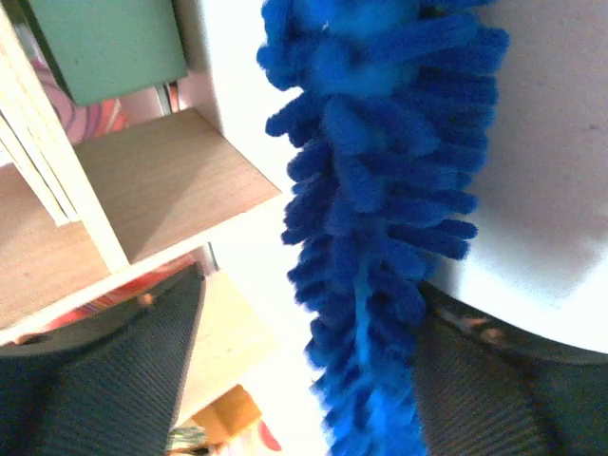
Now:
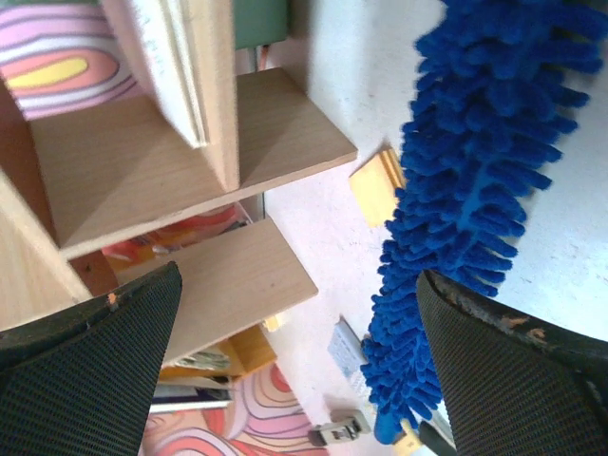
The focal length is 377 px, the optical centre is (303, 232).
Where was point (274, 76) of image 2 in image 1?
[185, 118]
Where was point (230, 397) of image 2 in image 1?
out of view
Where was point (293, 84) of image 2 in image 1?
[206, 124]
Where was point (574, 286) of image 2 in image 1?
hidden
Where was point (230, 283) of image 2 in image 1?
hidden
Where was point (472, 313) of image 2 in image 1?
on the gripper
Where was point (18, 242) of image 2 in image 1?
out of view
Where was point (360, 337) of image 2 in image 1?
hidden
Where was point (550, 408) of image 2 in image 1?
on the gripper
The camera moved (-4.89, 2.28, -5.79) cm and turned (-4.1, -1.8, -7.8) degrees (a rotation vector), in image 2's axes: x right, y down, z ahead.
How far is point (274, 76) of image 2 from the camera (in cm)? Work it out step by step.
In image 1: (185, 118)
Lens distortion: small
Corrected for the turn = (185, 118) rotated by (4.1, 1.8, 7.8) degrees = (214, 74)
Disparity in x = 214 - 274 = -60 px
Pixels from centre = 214 - 303 = -89 px
Depth = (focal length * move right - pixels from centre * move ahead) / disparity = (377 * (-4.89) - (-89) * (-5.79)) / (-60) = (-1843.53 - 515.31) / (-60) = -2358.84 / (-60) = 39.3 cm
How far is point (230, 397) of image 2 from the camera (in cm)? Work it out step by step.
In image 1: out of view, so can't triangulate
Depth ≈ 83.5 cm
